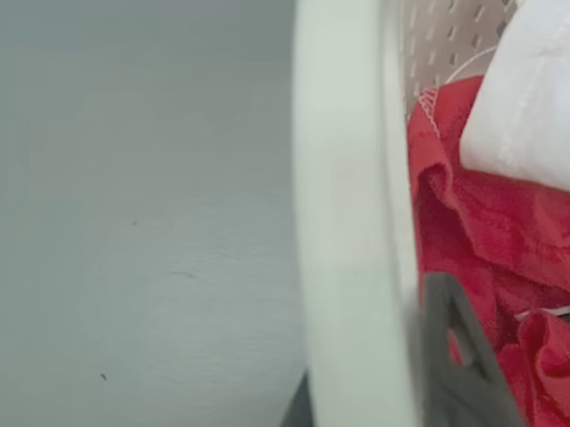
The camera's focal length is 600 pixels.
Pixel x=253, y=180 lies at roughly 9.7 in from the camera.
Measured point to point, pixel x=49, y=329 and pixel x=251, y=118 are 4.5 in apart.
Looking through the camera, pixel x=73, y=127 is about 10.1 in away.
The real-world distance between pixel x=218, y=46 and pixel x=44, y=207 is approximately 3.7 in.
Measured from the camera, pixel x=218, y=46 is 10.0 in away.
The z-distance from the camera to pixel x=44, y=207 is 9.9 in.
